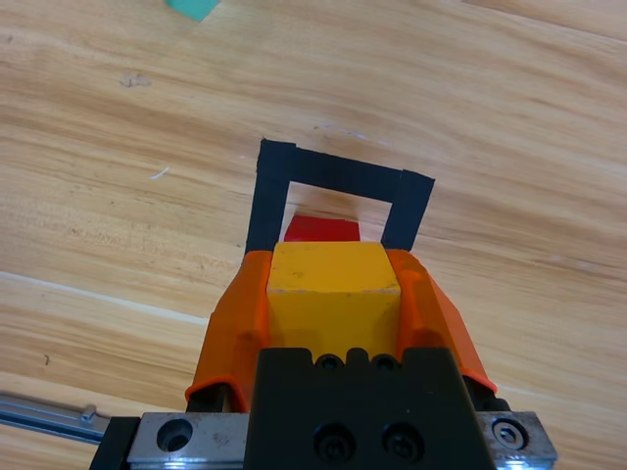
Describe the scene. A gripper with orange fingers holds a yellow block above a light wooden surface. Beyond it, a red object sits within a black outline. A bit of teal shows at the top edge, and a metal rail is at the lower left.
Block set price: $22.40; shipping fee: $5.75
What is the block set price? $22.40
Can you tell if the yellow cube at (x=333, y=284) is more than 1.9 inches away from the camera? Yes or no? yes
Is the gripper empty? No, it isn't.
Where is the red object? The red object is on the table, inside the black outline.
